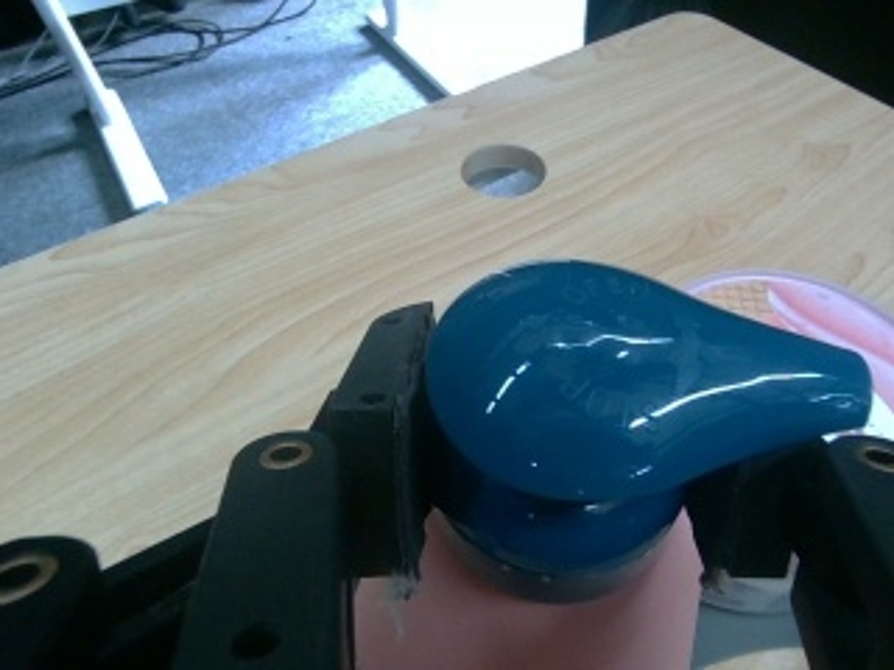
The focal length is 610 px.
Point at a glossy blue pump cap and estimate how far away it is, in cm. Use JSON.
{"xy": [607, 389], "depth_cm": 7.2}
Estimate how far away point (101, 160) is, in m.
1.355
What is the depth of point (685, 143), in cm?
37.3
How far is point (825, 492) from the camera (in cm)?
7.0
